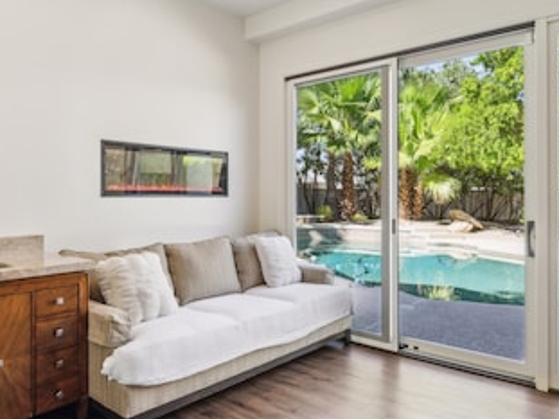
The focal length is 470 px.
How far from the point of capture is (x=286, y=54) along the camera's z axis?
15.2ft

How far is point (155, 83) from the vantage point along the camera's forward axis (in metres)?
3.78

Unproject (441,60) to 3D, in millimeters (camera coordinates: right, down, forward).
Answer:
(1259, -1182, 3761)

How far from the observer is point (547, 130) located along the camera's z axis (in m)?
3.26

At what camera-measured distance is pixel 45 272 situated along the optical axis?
8.03 feet

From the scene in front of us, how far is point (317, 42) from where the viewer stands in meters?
4.38

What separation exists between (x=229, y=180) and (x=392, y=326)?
1.96m

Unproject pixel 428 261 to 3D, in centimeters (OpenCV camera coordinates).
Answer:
(120, 42, 394)

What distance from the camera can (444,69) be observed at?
3771mm

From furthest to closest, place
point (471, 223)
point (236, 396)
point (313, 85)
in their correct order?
point (313, 85) > point (471, 223) > point (236, 396)

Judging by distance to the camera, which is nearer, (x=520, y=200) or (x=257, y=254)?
(x=520, y=200)

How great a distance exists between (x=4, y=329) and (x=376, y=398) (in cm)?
223

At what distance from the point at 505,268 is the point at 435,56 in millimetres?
1699

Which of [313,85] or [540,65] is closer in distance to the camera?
[540,65]

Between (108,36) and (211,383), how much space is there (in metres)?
2.58

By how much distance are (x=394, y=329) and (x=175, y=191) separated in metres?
2.17

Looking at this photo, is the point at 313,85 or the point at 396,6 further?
the point at 313,85

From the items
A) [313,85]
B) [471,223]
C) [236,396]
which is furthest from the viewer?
[313,85]

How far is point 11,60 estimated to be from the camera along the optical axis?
2857 millimetres

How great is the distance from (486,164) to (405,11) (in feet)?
4.52

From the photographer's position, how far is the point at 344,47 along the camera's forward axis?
420 centimetres

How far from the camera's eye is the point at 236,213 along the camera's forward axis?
15.1 feet

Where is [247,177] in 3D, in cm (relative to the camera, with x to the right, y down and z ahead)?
(-34, -33, 472)
